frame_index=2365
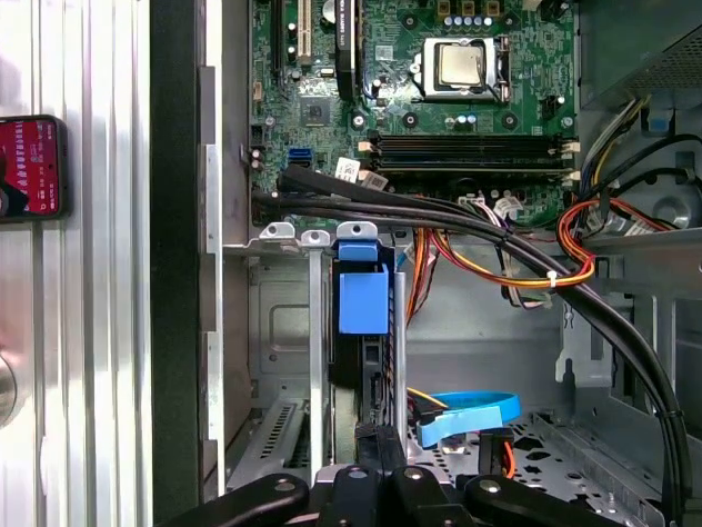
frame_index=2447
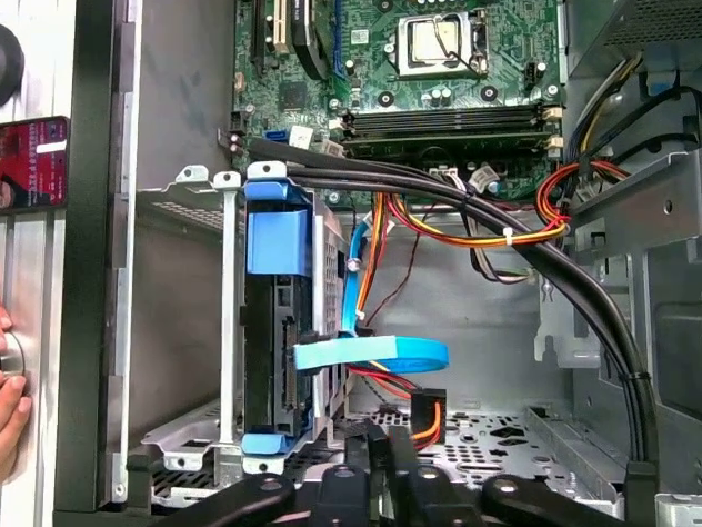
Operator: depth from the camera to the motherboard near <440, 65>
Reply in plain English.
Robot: Its depth is about 31.9 cm.
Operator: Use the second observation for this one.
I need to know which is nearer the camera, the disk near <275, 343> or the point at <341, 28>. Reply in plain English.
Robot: Going with the disk near <275, 343>.
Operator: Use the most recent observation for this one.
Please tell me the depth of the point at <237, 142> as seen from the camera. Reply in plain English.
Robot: Approximately 33.3 cm.
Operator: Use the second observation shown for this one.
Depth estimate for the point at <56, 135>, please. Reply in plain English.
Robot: Its depth is about 36.8 cm.
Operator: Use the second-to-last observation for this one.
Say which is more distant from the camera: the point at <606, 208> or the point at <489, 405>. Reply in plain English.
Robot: The point at <606, 208> is more distant.
